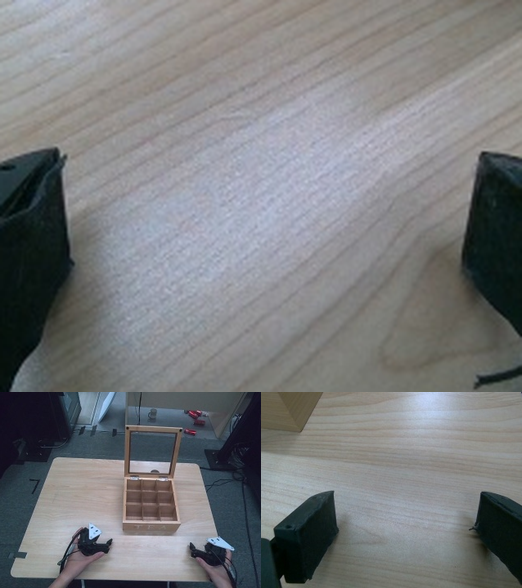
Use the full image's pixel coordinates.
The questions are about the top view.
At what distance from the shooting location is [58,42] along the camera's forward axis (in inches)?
4.93

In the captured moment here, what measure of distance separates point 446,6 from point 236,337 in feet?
0.332

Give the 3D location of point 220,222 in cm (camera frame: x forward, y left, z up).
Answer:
(11.1, 0.9, -0.6)

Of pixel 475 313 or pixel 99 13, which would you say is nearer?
pixel 475 313

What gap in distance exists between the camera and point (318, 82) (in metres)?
0.127

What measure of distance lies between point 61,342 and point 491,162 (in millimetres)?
84

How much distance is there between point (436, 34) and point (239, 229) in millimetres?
73

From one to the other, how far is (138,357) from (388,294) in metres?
0.051

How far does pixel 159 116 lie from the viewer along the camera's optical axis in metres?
0.120

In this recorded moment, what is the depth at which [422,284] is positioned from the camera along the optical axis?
0.110 meters

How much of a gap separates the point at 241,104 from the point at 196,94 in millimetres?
11

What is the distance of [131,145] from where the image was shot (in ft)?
0.380

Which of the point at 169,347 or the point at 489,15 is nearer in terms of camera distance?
the point at 169,347

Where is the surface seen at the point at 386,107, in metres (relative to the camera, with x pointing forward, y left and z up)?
(0.126, -0.029, 0.021)

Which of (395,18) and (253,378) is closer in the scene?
(253,378)

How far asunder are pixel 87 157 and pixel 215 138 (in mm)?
29

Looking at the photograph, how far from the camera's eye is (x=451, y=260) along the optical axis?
11.2 centimetres

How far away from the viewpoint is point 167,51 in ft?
0.416

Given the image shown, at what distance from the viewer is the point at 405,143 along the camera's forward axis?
12.2 cm

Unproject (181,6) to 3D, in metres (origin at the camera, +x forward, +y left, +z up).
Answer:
(0.133, 0.021, 0.050)

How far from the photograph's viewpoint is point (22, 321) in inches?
2.93
